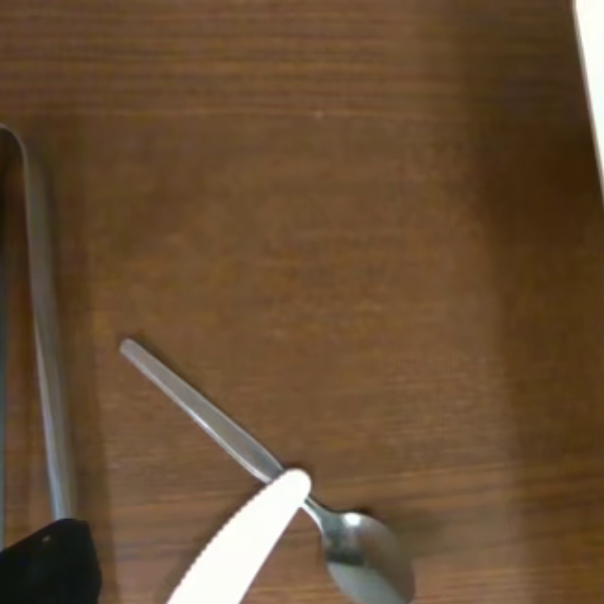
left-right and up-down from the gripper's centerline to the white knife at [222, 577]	left by 59 mm and down by 102 mm
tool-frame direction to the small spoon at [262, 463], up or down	down
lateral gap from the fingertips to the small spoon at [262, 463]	left by 45 mm
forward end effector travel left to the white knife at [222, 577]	87 mm
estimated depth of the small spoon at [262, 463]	225 mm
